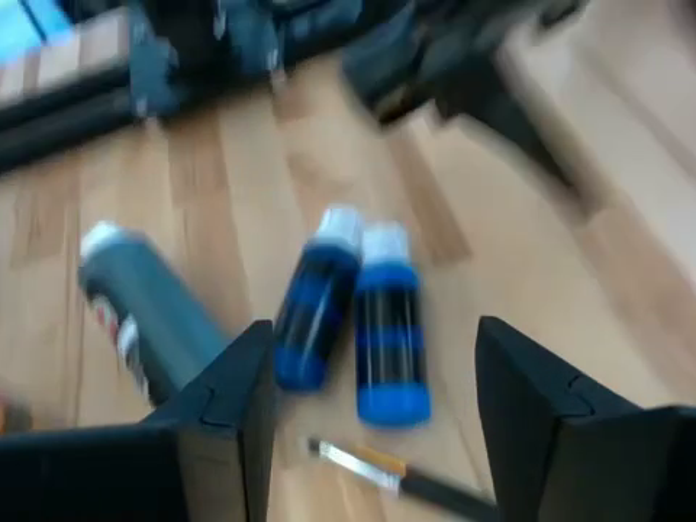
How far away does the darker bottle seen at [152, 326] sit from the point where this was shot? A rough figure will do. Tell me briefly. Approximately 22 cm.
How far away does the thin dark brush seen at [438, 492] sit from the point where this was shot? A rough figure will do. Tell me briefly. Approximately 21 cm.
How far away does the point at [688, 334] sit from the point where this was shot? A rough figure will do. Tell me briefly. Approximately 23 cm.
